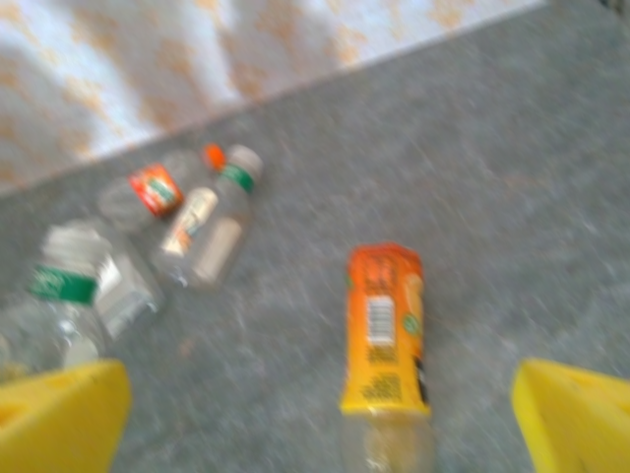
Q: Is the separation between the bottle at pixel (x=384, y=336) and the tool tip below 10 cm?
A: No
